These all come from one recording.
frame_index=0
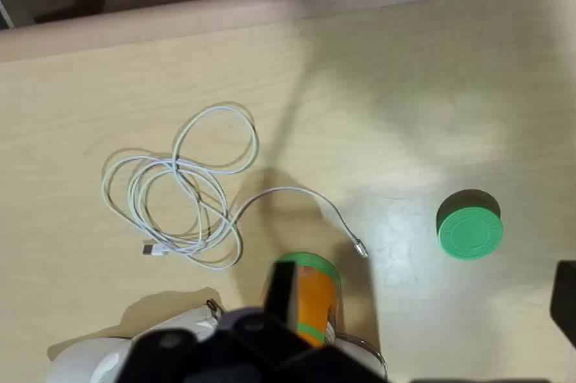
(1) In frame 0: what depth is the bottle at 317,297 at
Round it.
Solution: It's about 20 inches away.
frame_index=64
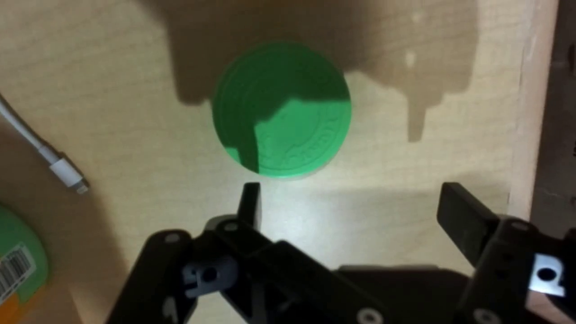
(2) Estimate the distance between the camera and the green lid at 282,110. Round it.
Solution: Close to 7 inches.
